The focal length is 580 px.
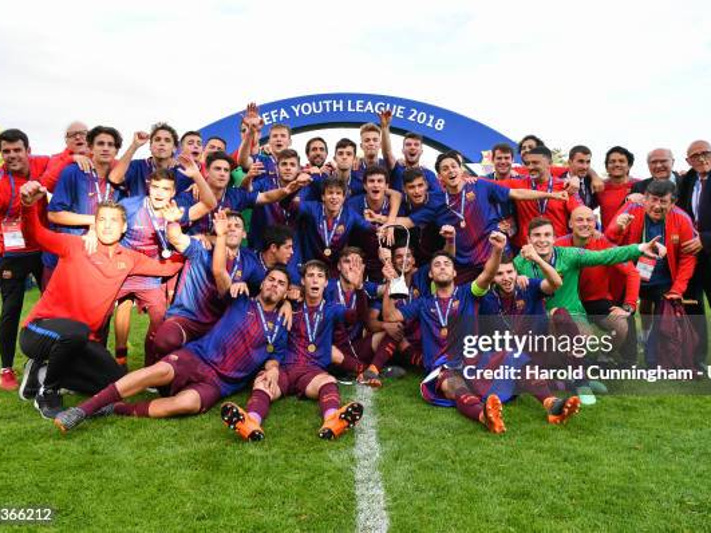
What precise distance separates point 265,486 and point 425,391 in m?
1.74

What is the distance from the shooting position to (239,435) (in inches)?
139

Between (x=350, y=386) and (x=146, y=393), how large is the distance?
5.23ft

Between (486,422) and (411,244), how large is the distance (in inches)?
101

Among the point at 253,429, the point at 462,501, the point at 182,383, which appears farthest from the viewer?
the point at 182,383

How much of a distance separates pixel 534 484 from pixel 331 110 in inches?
420

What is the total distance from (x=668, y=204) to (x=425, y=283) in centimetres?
226

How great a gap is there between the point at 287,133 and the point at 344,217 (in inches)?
60.5

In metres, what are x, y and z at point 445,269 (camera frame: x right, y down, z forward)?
(0.70, 0.03, 4.45)

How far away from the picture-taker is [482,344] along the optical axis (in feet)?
14.4

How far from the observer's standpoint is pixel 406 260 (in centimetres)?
530

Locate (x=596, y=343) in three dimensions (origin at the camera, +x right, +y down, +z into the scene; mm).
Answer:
(2093, 668, 4952)

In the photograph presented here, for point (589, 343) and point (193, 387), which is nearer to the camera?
point (193, 387)

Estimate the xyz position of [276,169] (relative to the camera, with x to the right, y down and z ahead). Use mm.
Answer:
(-839, -1034, 6178)

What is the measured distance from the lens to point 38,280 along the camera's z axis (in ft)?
16.9

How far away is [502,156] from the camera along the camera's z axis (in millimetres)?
6373

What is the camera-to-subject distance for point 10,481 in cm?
292

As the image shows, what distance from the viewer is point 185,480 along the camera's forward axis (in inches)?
115

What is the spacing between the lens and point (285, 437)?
11.6 ft

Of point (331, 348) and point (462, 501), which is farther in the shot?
point (331, 348)

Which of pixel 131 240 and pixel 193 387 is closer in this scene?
pixel 193 387

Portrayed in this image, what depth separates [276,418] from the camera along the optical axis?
3903 mm

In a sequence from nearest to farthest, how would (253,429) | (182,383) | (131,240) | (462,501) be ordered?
(462,501), (253,429), (182,383), (131,240)
